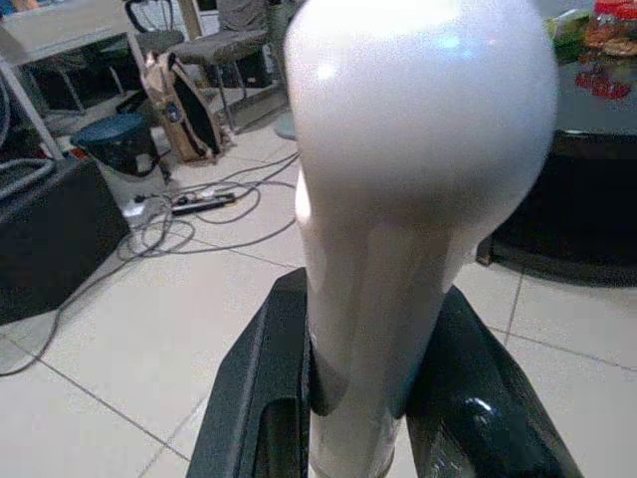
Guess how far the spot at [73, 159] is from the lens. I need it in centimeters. roughly 119.7 centimeters
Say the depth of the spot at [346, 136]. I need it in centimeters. roughly 5.5 centimeters
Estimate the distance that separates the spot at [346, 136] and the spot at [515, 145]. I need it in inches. roughly 0.9 inches
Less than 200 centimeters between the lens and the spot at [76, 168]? yes
